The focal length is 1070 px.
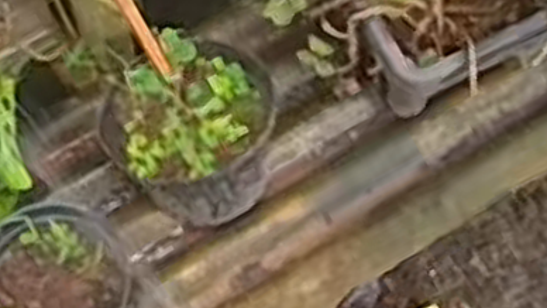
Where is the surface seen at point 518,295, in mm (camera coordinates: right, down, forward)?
(371, 215, 1641)

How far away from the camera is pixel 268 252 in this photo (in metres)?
1.125

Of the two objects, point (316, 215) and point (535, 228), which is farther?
point (535, 228)

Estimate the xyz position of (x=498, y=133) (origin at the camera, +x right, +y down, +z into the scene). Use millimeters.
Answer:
(250, -23, 1199)

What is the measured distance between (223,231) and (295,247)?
0.078 m

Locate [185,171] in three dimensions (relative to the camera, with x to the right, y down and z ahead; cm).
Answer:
(-8.4, 1.7, 102.7)

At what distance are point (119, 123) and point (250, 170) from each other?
0.484ft

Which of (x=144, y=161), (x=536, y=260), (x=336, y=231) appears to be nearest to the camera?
(x=144, y=161)

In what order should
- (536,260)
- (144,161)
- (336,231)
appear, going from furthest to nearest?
1. (536,260)
2. (336,231)
3. (144,161)

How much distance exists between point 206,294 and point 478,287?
0.676 m

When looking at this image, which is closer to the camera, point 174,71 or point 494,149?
point 174,71

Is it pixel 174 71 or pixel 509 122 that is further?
pixel 509 122

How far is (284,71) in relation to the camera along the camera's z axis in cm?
123.5

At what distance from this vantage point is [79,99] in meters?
1.200

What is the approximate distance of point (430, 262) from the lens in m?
1.673

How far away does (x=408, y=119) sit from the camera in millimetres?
1182

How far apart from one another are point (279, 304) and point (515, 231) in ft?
2.265

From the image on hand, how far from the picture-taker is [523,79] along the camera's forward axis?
1.207 metres

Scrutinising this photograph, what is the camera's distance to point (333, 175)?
1.159m

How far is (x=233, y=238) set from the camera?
3.711 ft

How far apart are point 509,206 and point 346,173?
620mm

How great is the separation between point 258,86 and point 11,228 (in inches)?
10.98

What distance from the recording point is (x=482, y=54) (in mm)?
1126
